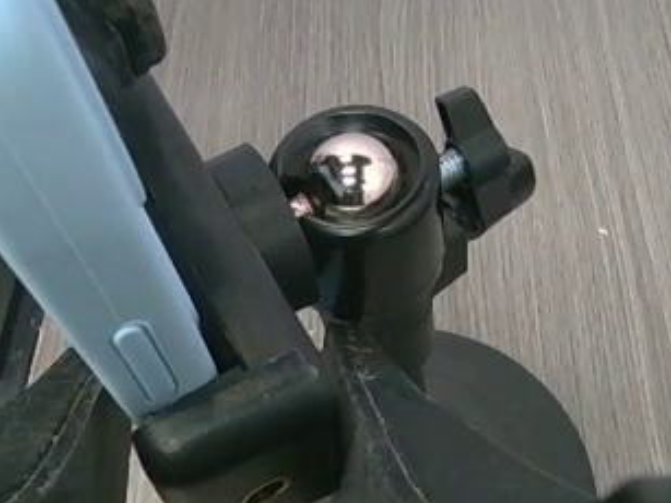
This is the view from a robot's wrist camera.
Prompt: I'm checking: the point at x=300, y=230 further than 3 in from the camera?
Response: yes

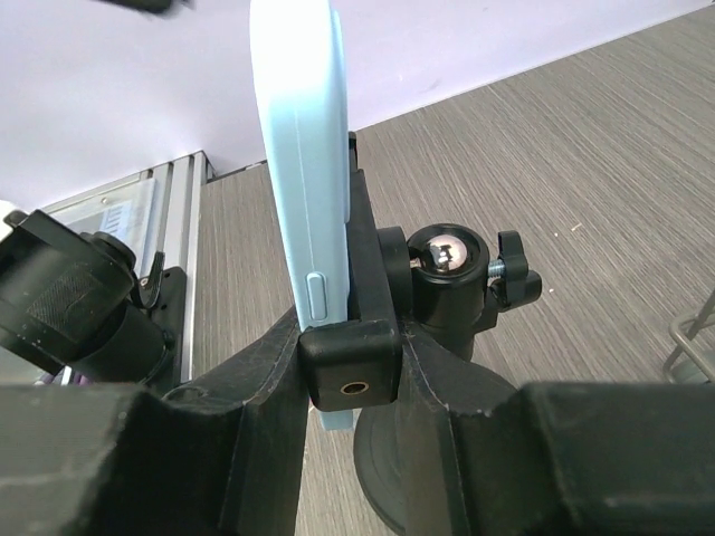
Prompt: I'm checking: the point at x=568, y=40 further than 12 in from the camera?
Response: yes

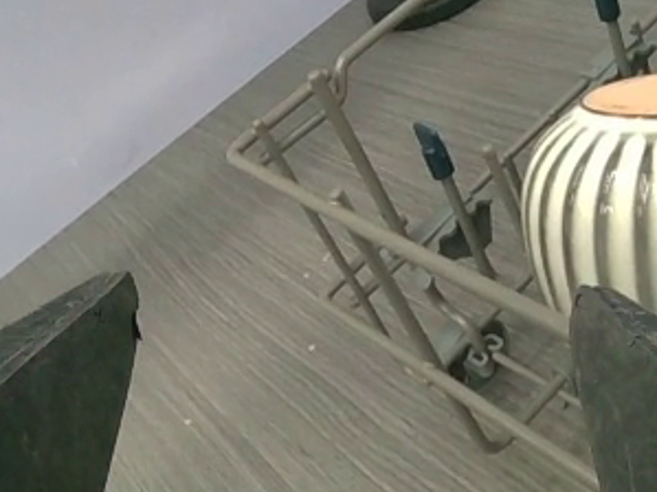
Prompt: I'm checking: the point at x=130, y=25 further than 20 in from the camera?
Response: yes

